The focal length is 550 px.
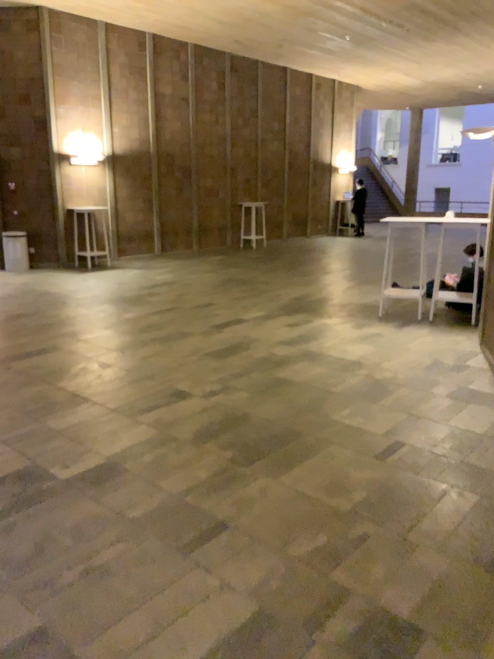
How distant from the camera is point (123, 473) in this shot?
3.09m

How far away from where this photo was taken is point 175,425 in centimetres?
375

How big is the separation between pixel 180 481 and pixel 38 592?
0.97 m

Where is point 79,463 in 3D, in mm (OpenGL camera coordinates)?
(-966, -820, -3207)

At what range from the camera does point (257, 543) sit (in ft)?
8.19

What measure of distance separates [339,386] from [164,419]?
148cm

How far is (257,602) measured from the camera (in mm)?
2146

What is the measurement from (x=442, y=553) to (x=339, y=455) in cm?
96

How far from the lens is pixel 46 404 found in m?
4.09

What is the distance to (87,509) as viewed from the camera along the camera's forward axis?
2.75m

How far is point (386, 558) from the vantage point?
2391 mm

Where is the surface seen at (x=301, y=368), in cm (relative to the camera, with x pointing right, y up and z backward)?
(49, -41, -491)

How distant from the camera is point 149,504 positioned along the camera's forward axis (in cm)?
280

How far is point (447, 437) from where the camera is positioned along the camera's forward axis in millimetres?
3543

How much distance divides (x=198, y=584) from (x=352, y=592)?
2.03 feet

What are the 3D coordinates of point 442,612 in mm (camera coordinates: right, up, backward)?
(746, -1101, -2094)

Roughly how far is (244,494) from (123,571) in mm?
784
